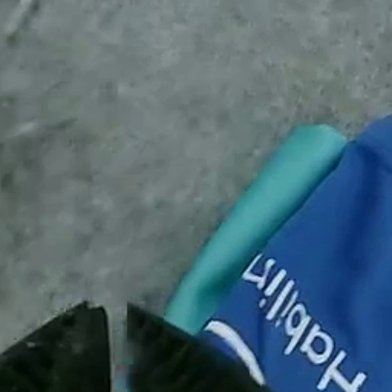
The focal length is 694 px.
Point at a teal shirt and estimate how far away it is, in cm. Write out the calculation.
Position in the image: (264, 233)
Endpoints: (233, 209), (268, 238)
Apparent size = √((268 − 233)² + (238 − 209)²) = 45 px
True size ≈ 1.9 cm
Depth = focal length × true size / apparent size = 694 × 1.9 / 45 = 29.3 cm
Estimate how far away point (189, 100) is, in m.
0.284
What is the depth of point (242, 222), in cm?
28.1
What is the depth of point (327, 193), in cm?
27.8
